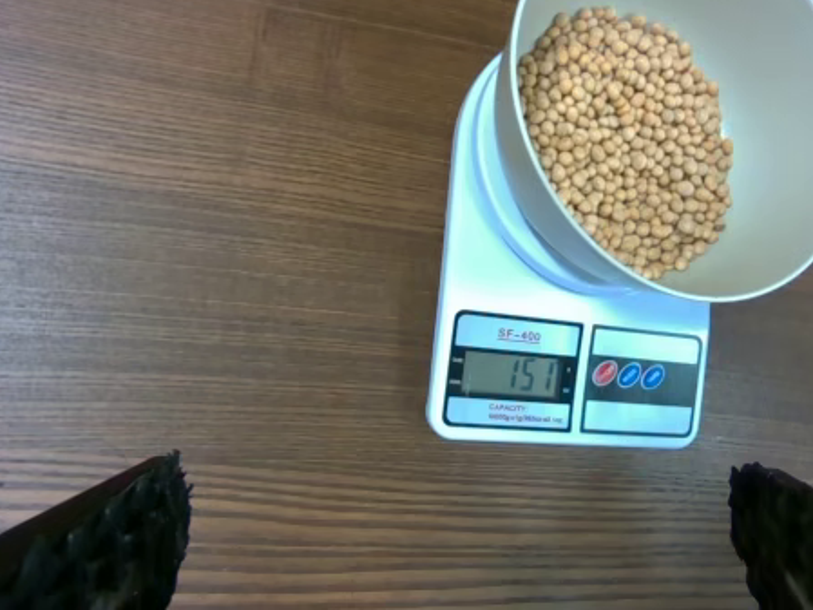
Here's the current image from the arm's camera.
Prompt: to reach the white bowl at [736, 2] the gripper should move how much each direction in its frame
[A] right: 4.9in, up: 2.8in, forward: 9.3in
[B] left: 4.9in, down: 2.8in, forward: 9.3in
[C] right: 4.9in, down: 2.8in, forward: 9.3in
[D] left: 4.9in, up: 2.8in, forward: 9.3in
Response: A

Prompt: Report the distance the white scale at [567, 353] lies ahead of the fingertips along the gripper's heading.
[A] 7.1in
[B] 3.3in
Response: A

Prompt: Lateral shift needed to align the end effector with the white scale?
[A] left: 1.8in
[B] right: 1.8in
Response: B

